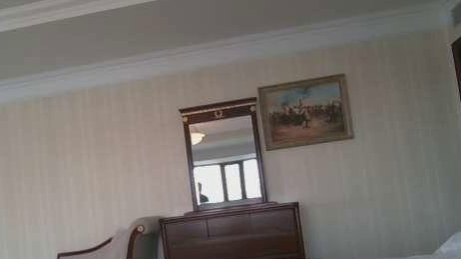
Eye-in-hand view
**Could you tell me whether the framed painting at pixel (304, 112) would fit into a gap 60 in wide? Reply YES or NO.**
YES

